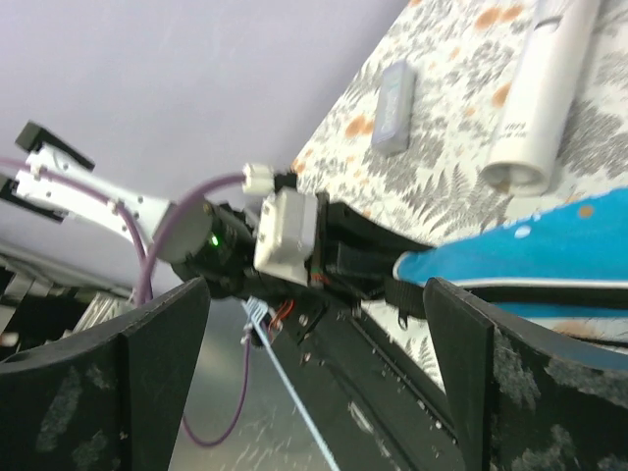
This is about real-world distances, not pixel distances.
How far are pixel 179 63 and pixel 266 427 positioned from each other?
0.627 m

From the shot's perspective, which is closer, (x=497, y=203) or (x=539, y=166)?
(x=539, y=166)

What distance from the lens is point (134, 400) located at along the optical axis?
0.304 ft

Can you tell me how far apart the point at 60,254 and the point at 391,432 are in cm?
70.3

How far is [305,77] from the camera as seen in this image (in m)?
0.802

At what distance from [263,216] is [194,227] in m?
0.069

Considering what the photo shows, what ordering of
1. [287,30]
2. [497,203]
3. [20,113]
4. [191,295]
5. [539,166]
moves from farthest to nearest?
1. [287,30]
2. [20,113]
3. [497,203]
4. [539,166]
5. [191,295]

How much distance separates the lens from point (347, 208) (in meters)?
0.297

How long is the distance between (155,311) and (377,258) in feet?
0.716

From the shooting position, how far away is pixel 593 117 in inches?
15.81

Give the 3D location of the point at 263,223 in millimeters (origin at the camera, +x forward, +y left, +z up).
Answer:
(253, 36, 11)

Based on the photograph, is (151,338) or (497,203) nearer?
(151,338)

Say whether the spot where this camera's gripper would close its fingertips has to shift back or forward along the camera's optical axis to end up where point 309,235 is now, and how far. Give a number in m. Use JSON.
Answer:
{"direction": "forward", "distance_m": 0.094}

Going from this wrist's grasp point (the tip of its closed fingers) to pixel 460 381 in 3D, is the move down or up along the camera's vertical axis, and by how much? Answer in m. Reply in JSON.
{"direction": "down", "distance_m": 0.023}

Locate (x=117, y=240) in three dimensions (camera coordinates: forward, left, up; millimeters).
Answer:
(787, 413, -3)

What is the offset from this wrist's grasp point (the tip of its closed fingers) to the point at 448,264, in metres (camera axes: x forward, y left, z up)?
(0.129, -0.097, 0.001)

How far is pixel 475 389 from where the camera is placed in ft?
0.336

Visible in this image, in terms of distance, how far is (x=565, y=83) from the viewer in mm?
392

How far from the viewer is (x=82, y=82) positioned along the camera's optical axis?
639 mm

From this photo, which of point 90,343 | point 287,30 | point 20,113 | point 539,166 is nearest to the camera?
point 90,343

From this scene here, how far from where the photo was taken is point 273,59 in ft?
2.488

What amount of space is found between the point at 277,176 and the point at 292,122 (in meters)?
0.621

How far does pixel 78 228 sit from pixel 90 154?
6.02 inches

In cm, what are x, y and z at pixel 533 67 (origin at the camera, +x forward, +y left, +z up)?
(40.6, -23.0, 18.4)

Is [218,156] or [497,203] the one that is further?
[218,156]

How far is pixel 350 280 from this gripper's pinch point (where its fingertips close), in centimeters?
14.4

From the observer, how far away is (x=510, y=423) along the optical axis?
0.084m
